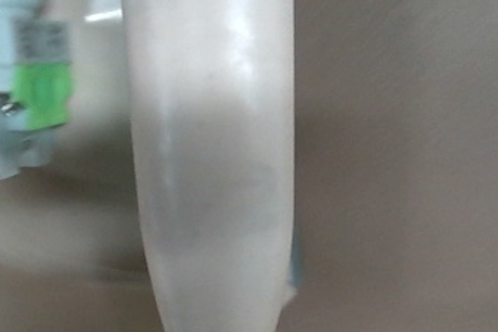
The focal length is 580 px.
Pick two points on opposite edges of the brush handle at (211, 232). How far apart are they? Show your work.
Real size ~ 3.6 cm
Endpoints: (141, 234), (292, 231)
Apparent size = sqrt((292 - 141)**2 + (234 - 231)**2) = 151 px
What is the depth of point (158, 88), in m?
0.120
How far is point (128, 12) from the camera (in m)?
0.121
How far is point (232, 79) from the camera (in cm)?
11.8
